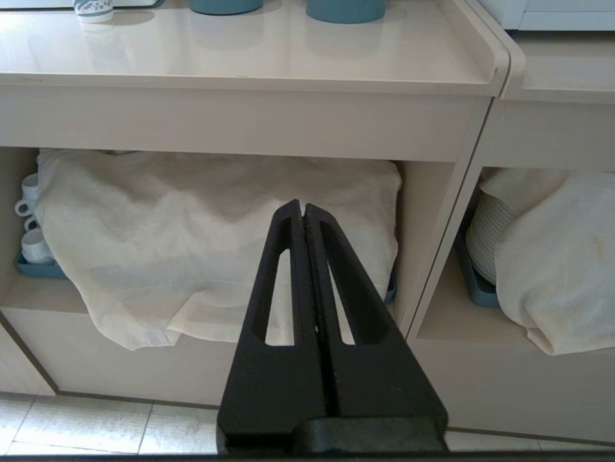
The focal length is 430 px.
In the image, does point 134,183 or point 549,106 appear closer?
point 549,106

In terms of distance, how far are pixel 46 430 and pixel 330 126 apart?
1058mm

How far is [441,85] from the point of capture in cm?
47.5

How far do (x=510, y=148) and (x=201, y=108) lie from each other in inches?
14.70

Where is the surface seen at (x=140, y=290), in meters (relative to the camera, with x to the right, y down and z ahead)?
(-0.337, 0.118, 0.829)

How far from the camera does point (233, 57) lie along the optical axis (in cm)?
51.3

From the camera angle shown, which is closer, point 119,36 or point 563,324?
point 119,36

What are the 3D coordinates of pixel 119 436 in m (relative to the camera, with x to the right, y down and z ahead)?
(-0.470, 0.512, 1.014)

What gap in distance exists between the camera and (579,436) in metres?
1.04

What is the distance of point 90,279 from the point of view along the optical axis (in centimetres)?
80.0

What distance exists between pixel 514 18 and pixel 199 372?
85.6 centimetres

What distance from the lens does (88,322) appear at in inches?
32.57

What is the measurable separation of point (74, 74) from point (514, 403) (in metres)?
1.02

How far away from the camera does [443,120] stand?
509 millimetres

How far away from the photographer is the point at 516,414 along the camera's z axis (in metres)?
0.99

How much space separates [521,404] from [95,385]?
3.238 ft

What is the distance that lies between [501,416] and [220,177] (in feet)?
2.69

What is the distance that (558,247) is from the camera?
2.493ft

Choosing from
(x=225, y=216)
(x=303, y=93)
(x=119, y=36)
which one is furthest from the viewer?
(x=225, y=216)

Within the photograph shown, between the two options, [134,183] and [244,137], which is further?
[134,183]

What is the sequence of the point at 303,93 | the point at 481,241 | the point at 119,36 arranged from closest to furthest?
1. the point at 303,93
2. the point at 119,36
3. the point at 481,241

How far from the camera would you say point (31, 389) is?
1017 millimetres

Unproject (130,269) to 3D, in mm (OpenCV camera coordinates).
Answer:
(-351, 75, 813)
